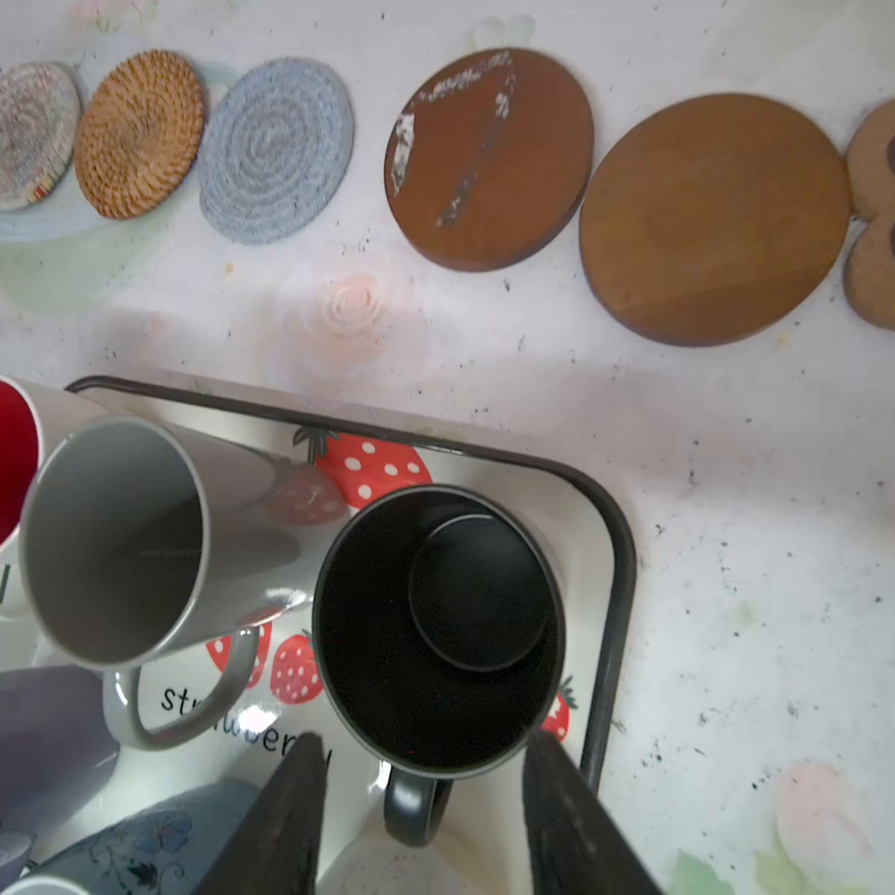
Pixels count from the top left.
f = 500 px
Estimate the straight-line distance from the gripper tips to the black mug at pixel <435, 620>. No need to be exact.
Around 6 inches, I'd say.
